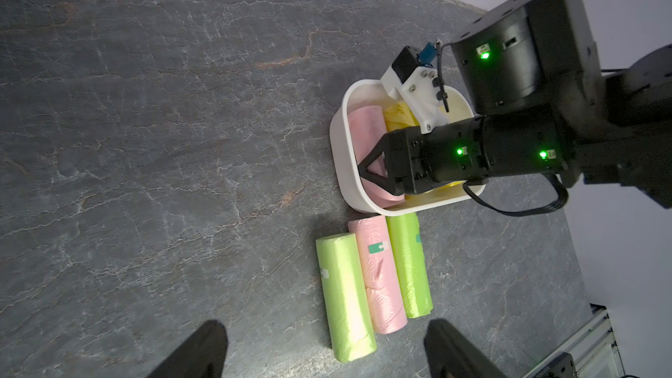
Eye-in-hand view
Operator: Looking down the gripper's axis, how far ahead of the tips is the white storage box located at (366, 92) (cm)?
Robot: 27.4 cm
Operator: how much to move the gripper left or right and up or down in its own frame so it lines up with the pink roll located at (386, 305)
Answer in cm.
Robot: Right by 7.7 cm, down by 15.5 cm
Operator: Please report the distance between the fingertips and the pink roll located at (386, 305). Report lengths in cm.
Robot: 22.5 cm
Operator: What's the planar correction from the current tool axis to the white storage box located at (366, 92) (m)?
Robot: Right by 0.058 m, up by 0.053 m
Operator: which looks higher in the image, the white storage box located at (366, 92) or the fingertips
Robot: The white storage box located at (366, 92)
